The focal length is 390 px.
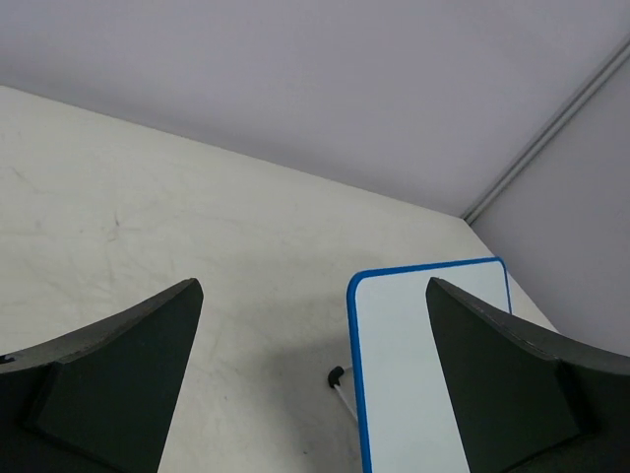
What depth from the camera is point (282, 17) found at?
1.813 ft

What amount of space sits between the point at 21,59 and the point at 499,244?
1.019m

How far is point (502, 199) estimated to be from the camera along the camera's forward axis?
1007 millimetres

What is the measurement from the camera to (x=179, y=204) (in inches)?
19.18

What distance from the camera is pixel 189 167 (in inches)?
22.06

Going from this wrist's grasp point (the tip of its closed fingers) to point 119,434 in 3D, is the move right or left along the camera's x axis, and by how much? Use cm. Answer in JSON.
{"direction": "left", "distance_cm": 4.4}

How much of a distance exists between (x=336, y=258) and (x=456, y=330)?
1.488 feet

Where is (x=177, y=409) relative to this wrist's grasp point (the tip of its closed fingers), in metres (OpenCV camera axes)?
(-0.108, 0.114, 0.152)

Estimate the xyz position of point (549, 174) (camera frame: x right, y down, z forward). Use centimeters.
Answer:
(55.8, -16.2, 91.7)

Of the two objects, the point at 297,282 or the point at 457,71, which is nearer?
the point at 297,282

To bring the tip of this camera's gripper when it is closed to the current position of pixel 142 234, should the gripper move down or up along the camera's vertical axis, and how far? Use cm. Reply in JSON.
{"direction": "up", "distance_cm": 2.7}

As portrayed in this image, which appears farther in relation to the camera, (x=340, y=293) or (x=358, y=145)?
(x=358, y=145)

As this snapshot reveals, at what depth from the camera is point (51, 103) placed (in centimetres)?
50.9

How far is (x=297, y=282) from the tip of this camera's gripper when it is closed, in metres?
0.342

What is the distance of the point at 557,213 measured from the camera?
891 mm

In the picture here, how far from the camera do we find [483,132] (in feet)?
2.782

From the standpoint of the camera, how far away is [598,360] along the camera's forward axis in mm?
72

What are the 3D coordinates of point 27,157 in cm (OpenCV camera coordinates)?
(-32.0, -9.4, 42.1)

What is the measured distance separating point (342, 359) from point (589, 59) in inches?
32.83

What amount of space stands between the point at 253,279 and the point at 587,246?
2.511 feet

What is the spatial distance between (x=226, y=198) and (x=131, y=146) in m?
0.147

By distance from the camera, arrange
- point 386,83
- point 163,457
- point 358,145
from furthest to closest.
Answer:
point 358,145
point 386,83
point 163,457

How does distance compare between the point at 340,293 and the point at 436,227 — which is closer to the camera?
the point at 340,293

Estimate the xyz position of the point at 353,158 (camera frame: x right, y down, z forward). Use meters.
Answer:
(0.074, -0.170, 0.778)

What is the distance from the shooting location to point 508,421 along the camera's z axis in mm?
87

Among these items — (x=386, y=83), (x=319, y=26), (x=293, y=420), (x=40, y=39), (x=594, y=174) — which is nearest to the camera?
(x=293, y=420)

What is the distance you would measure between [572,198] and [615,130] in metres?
0.160
